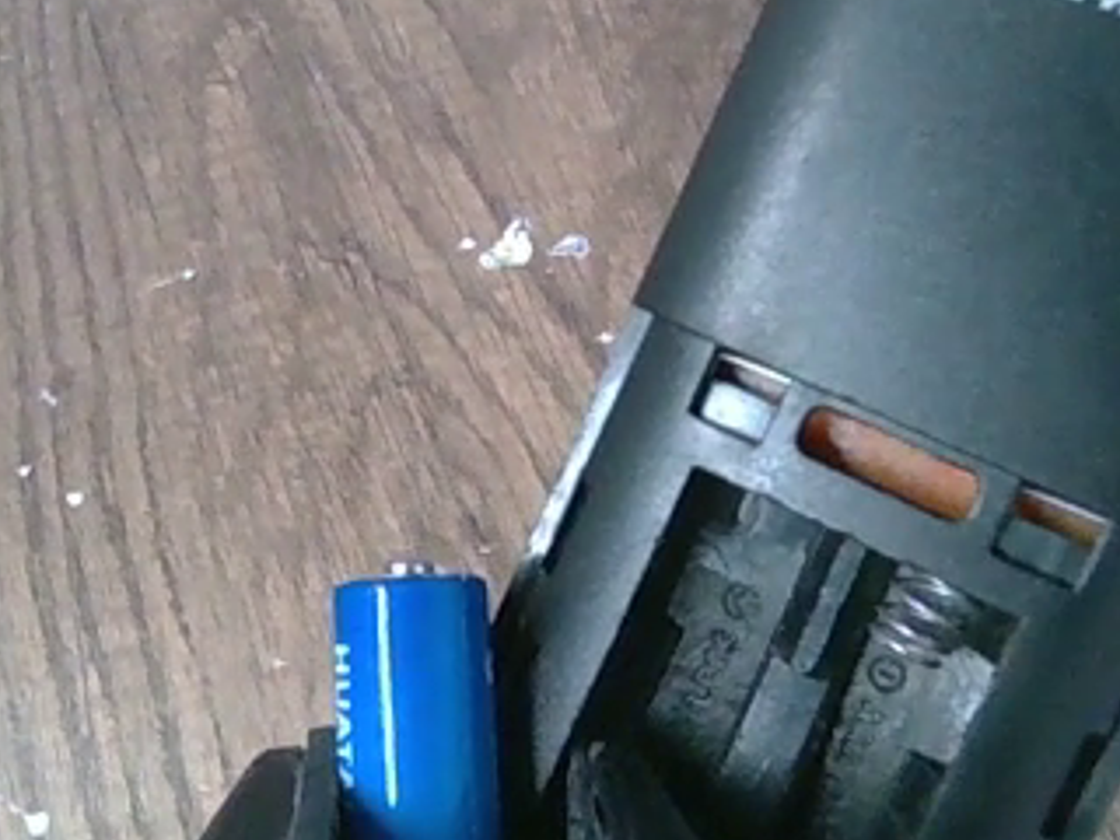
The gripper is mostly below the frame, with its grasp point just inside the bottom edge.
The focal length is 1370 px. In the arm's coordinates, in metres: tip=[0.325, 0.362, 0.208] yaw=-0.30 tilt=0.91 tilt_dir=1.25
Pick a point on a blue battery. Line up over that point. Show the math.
Blue battery: pixel (414, 712)
Going straight down, the gripper lands at: (505, 828)
Error right in the picture ≈ -0.006 m
Error up in the picture ≈ 0.006 m
Picture right, in the arm's axes = (cos(yaw), sin(yaw)) = (cos(-0.30), sin(-0.30)) = (0.955, -0.296)
Picture up, in the arm's axes = (-sin(yaw), cos(yaw)) = (0.296, 0.955)
Move = error right × picture right + error up × picture up = -0.006 × (0.955, -0.296) + 0.006 × (0.296, 0.955) = (-0.004, 0.008) m
Target = tip + move = (0.325, 0.362) + (-0.004, 0.008) = (0.321, 0.370) m
Distance to move = √((-0.004)² + 0.008²) = 0.009 m
Lined up to begin with (within 0.02 m)? 0.009 < 0.02, so yes
